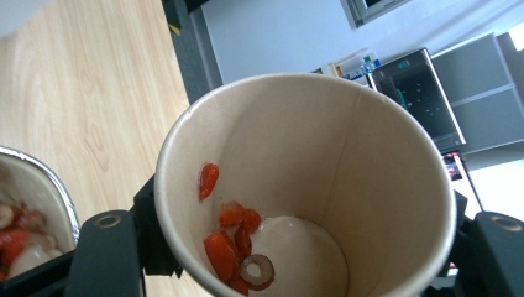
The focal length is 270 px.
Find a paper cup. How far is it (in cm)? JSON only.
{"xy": [326, 157], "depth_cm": 11.8}
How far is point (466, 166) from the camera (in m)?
1.49
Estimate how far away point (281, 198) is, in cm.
14.1
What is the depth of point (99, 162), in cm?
31.9
